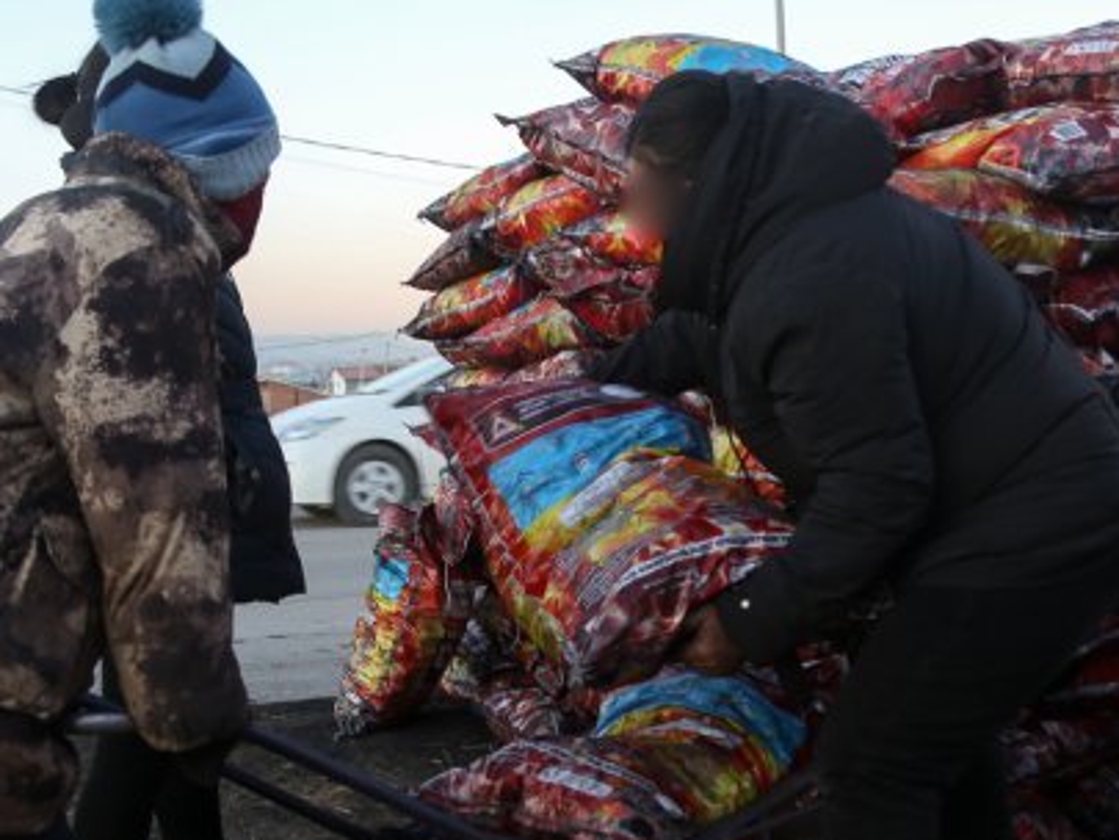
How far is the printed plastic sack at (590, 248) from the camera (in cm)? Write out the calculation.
Edge pixels: (521, 259), (660, 251)
Real size ≈ 38.4 cm
Size in pixels = sqrt((660 - 521)^2 + (259 - 251)^2) = 139 px
Focal length ≈ 1640 px
Distance from the camera = focal length * real size / size in pixels = 1640 * 38.4 / 139 = 453.1 cm
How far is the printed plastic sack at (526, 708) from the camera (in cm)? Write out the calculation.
Edge pixels: (478, 713), (571, 707)
Real size ≈ 24.1 cm
Size in pixels = sqrt((571 - 478)^2 + (713 - 707)^2) = 93 px
Distance from the camera = focal length * real size / size in pixels = 1640 * 24.1 / 93 = 425.0 cm
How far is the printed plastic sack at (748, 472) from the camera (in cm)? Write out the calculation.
Edge pixels: (710, 430), (783, 508)
Real size ≈ 23.6 cm
Size in pixels = sqrt((783 - 710)^2 + (508 - 430)^2) = 107 px
Distance from the camera = focal length * real size / size in pixels = 1640 * 23.6 / 107 = 361.7 cm
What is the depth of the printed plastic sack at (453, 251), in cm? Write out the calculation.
Edge pixels: (404, 282), (493, 245)
Real size ≈ 32.9 cm
Size in pixels = sqrt((493 - 404)^2 + (282 - 245)^2) = 96 px
Distance from the camera = focal length * real size / size in pixels = 1640 * 32.9 / 96 = 562.0 cm
